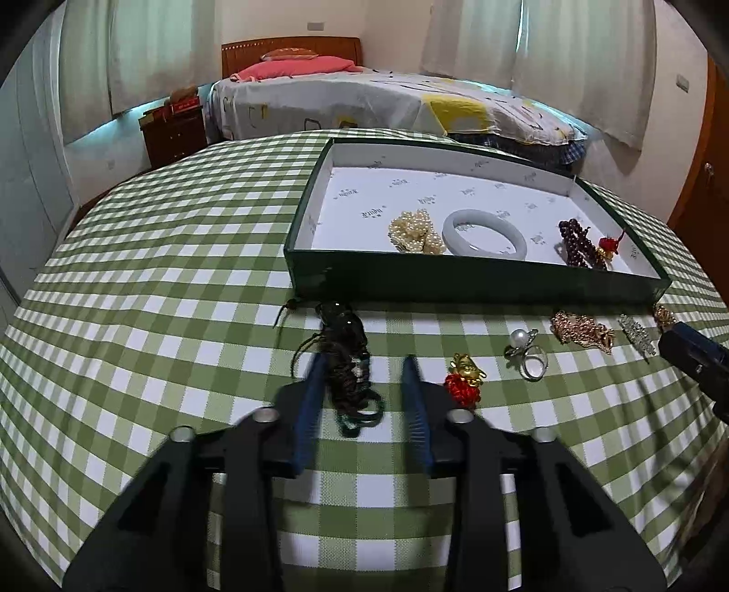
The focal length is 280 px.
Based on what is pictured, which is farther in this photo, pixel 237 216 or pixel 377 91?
pixel 377 91

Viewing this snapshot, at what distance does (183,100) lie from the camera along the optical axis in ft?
4.18

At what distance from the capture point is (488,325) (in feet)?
0.49

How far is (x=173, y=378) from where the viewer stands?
117mm

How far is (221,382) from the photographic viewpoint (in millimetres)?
119

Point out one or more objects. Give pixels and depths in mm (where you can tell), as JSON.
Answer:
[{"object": "red knot charm", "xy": [608, 243]}, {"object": "dark cord bracelet", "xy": [346, 378]}, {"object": "red-and-gold charm", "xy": [464, 380], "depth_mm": 111}, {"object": "tangled gold chain", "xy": [581, 329]}, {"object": "pearl ring", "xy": [523, 350]}, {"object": "shallow green box", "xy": [455, 283], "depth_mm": 146}]

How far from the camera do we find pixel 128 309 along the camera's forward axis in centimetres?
14.4

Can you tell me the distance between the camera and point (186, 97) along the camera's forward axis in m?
1.28

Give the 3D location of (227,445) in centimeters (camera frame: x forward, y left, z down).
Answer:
(5.7, 3.4, 3.8)

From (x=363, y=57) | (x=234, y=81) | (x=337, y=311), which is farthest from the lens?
(x=363, y=57)

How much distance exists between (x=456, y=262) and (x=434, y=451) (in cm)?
9.5

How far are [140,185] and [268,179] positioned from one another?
0.795 ft

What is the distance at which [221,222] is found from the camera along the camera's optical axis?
0.711ft

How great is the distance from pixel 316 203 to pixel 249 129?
1.27 metres

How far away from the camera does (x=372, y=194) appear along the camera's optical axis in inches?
9.70

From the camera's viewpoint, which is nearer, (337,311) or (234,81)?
(337,311)

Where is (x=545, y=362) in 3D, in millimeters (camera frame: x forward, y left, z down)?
(130, -101, 39)

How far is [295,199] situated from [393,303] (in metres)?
0.15
